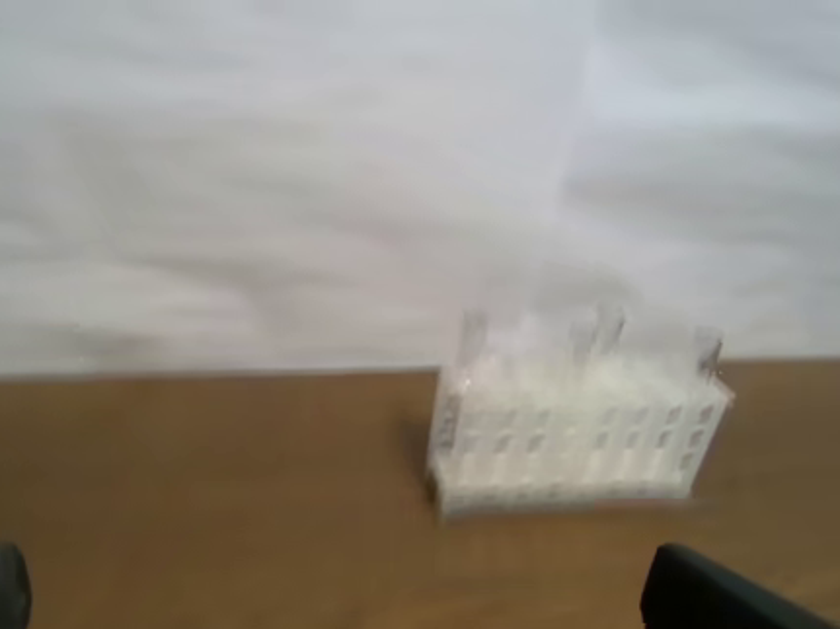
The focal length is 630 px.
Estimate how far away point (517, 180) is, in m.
0.513
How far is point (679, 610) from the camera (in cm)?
8.8
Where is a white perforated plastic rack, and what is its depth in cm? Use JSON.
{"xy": [581, 429], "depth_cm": 40.4}
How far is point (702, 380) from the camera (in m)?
0.422
